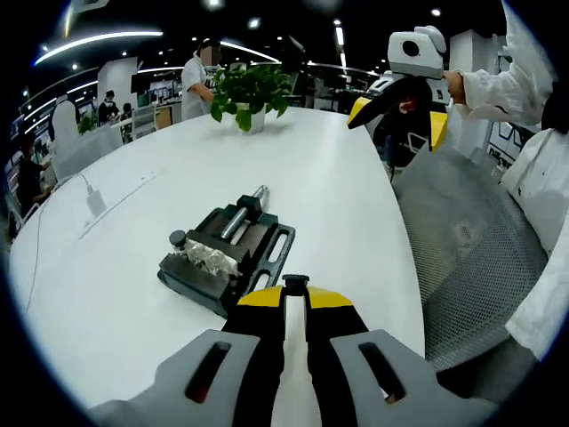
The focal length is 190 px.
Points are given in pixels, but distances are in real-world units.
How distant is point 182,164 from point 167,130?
665 mm

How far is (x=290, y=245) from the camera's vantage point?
24.6cm

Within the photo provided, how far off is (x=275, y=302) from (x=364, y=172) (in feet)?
1.534

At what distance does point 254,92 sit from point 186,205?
0.526 m

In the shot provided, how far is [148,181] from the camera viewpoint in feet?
1.191

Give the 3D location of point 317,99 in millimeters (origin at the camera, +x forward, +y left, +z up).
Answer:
(4447, -696, 2917)

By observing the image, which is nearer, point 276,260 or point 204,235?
point 204,235

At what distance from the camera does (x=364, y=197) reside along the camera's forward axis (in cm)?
37.0

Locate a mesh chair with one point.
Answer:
[461,249]

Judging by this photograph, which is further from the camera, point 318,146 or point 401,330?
point 318,146

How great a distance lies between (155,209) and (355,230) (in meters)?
0.356

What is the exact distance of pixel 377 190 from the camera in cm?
39.9

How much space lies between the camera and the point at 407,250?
0.818ft

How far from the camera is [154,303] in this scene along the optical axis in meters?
0.150

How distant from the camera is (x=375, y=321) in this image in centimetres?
16.1

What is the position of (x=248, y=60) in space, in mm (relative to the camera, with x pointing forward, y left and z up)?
(4692, 1432, 4820)

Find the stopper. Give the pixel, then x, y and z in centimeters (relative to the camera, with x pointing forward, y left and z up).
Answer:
[294,283], at (12.1, -0.2, -5.2)

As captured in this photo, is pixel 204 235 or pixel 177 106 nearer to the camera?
pixel 204 235

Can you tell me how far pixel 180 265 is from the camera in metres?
0.154
